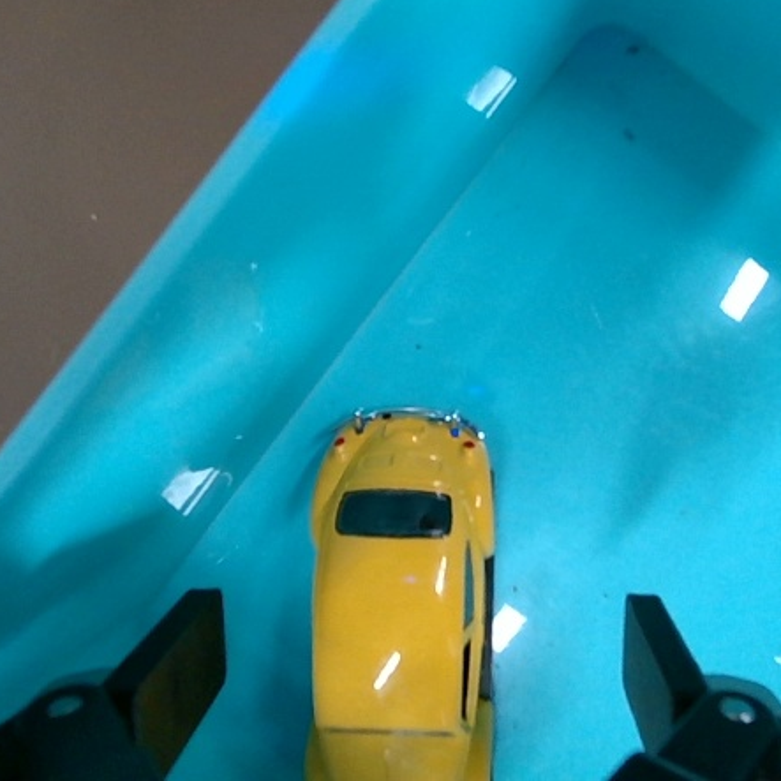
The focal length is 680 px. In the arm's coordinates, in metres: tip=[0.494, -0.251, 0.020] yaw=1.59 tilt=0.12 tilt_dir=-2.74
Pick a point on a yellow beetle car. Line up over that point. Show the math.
Yellow beetle car: pixel (402, 515)
Where the gripper would land: (429, 609)
Offset right in the picture ≈ -0.004 m
Offset up in the picture ≈ 0.026 m
Picture right, in the arm's axes = (cos(yaw), sin(yaw)) = (cos(1.59), sin(1.59)) = (-0.019, 1.000)
Picture up, in the arm's axes = (-sin(yaw), cos(yaw)) = (-1.000, -0.019)
Move = offset right × picture right + offset up × picture up = -0.004 × (-0.019, 1.000) + 0.026 × (-1.000, -0.019) = (-0.026, -0.004) m
Target = tip + move = (0.494, -0.251) + (-0.026, -0.004) = (0.468, -0.255) m
Distance to move = √((-0.026)² + (-0.004)²) = 0.026 m
Lined up before moving (within 0.02 m)? 0.026 ≥ 0.02, so no
